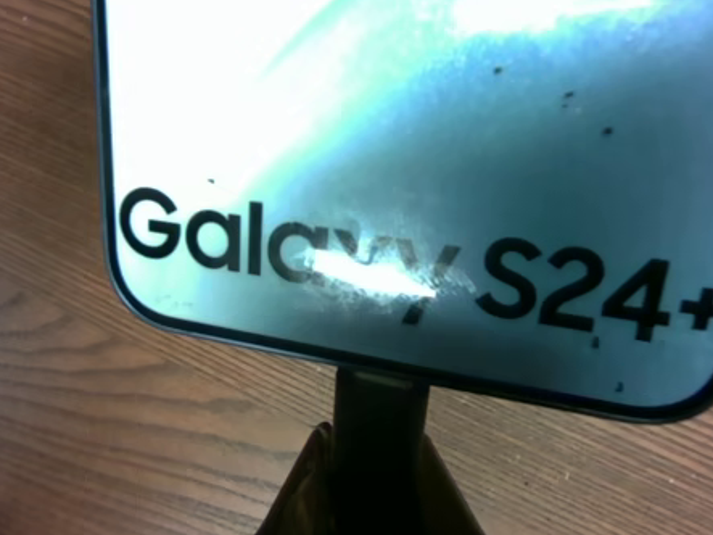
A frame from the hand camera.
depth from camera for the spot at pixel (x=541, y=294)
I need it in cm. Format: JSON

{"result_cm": 5.7}

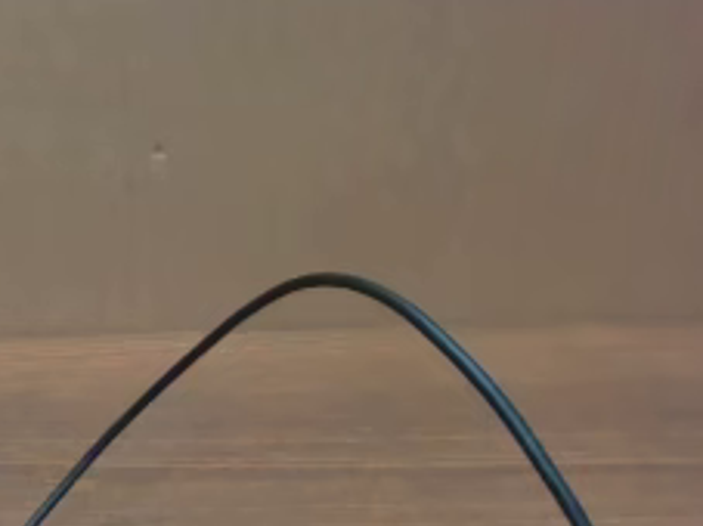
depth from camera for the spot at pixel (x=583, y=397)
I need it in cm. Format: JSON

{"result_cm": 57.4}

